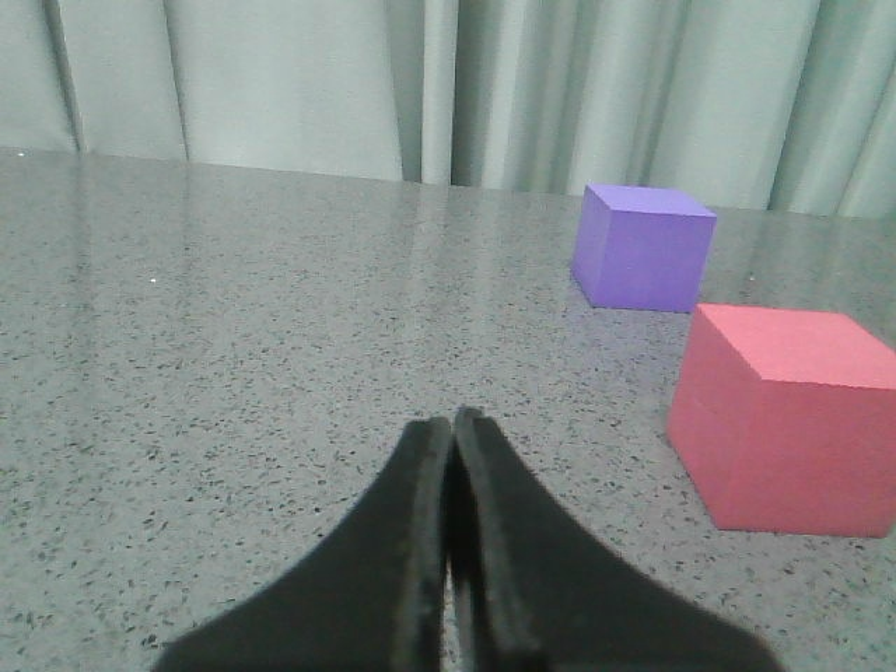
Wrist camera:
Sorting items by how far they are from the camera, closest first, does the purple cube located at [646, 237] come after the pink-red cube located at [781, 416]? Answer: yes
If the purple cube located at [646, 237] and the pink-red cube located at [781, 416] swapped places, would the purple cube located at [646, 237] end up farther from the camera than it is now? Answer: no
